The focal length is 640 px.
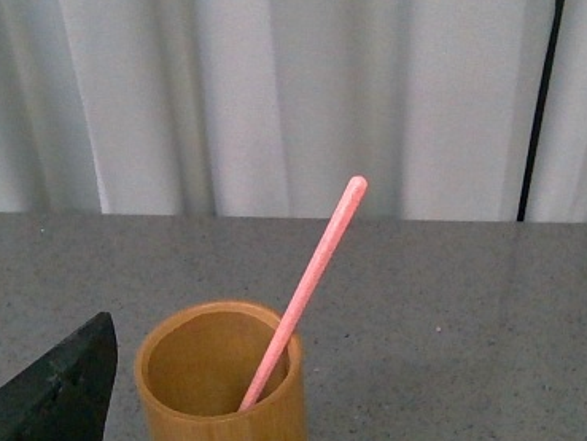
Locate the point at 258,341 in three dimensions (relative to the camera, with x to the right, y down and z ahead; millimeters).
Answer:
(-19, 65, 348)

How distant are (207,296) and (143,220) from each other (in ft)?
0.502

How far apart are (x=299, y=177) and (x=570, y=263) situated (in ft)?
0.887

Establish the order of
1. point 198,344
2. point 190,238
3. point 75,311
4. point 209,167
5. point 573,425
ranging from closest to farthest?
point 198,344, point 573,425, point 75,311, point 190,238, point 209,167

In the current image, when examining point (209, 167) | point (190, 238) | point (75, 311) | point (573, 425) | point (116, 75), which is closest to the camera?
point (573, 425)

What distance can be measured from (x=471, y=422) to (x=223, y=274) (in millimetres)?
257

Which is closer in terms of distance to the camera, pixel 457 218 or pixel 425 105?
pixel 425 105

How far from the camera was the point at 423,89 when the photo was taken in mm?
579

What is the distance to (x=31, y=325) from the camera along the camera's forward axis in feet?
1.764

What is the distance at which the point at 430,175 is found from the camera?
0.634 metres

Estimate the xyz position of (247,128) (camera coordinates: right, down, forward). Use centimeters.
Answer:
(-4.4, -9.0, 61.2)

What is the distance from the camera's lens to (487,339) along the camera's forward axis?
504 mm

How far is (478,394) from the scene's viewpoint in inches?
17.97

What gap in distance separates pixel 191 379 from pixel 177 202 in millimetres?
358

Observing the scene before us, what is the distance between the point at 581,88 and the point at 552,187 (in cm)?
11.0

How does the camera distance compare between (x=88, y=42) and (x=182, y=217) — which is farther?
(x=182, y=217)

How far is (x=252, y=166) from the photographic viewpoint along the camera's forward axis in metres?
0.638

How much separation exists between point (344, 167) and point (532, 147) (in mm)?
195

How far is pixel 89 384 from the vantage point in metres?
0.090

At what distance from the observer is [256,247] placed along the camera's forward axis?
2.044 ft

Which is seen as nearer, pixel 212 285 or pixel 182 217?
pixel 212 285

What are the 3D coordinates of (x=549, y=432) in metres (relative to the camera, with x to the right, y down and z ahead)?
(0.172, 0.142, 0.426)

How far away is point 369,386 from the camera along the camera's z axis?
467mm
